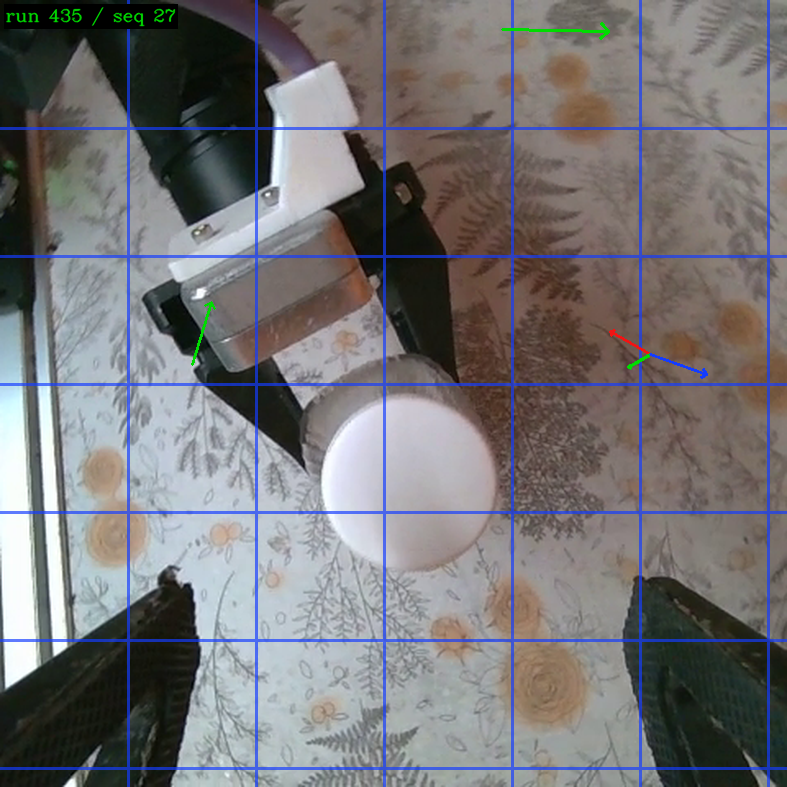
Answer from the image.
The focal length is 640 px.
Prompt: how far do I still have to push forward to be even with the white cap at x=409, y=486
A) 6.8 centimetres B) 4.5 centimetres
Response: B

